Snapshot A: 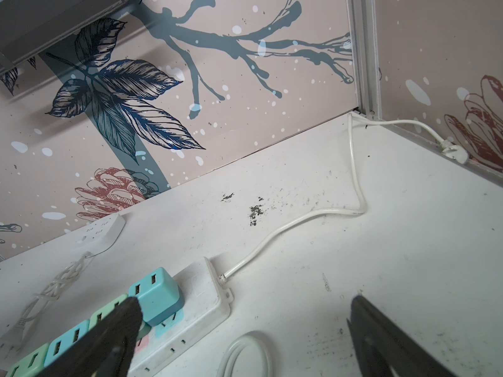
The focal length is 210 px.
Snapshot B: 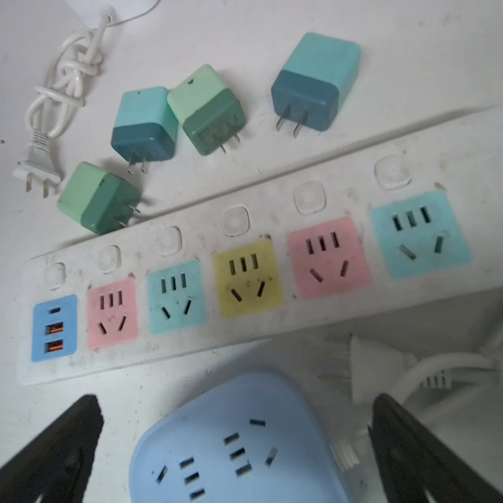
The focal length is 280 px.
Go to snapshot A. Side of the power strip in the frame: left.
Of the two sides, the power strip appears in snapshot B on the right.
